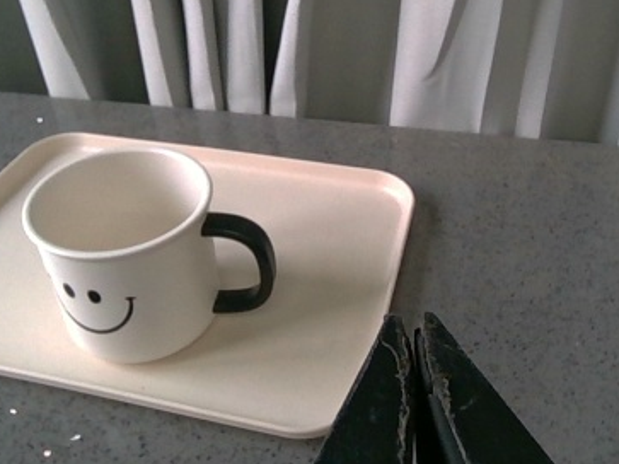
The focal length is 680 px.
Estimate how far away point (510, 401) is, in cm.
35.1
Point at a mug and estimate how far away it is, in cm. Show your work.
Location: (123, 226)
Endpoints: (111, 150), (192, 340)
Apparent span = sqrt((192 - 111)**2 + (340 - 150)**2) = 207 px
Real span ~ 11.4 cm
Depth = focal length * real span / apparent span = 680 * 11.4 / 207 = 37.4 cm
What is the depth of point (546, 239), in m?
0.46
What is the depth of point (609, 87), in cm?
54.7
